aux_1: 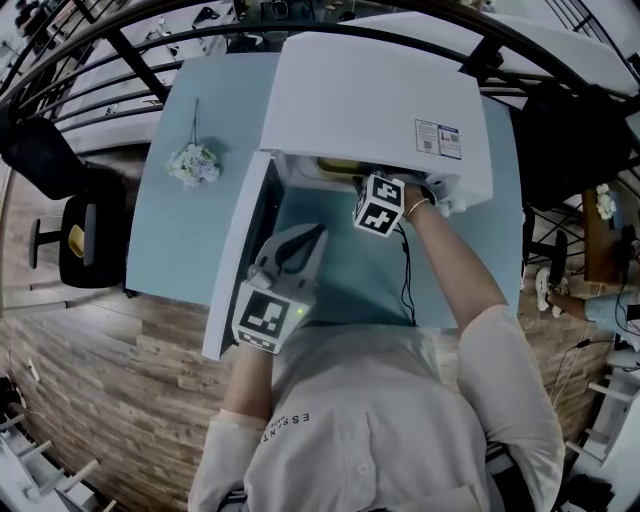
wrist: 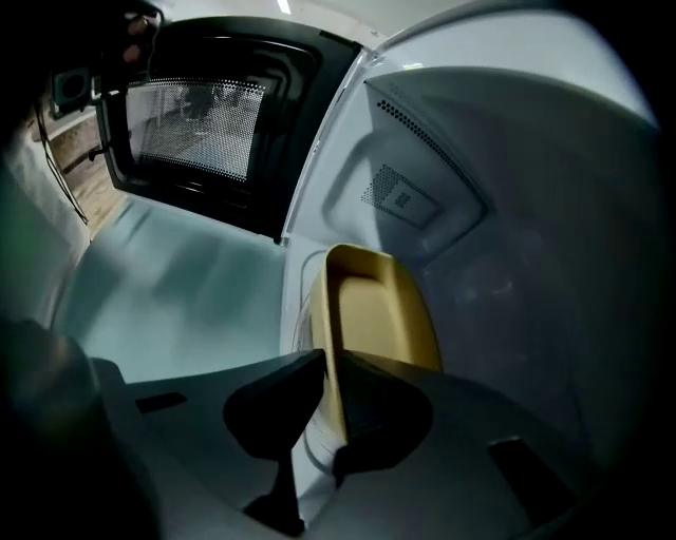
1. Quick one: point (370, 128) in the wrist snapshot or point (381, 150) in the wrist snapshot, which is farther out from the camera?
point (381, 150) in the wrist snapshot
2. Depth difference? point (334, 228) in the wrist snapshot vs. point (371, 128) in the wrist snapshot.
approx. 11 cm
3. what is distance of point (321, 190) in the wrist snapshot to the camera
approx. 17 cm
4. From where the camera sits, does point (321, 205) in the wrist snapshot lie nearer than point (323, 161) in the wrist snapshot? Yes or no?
no
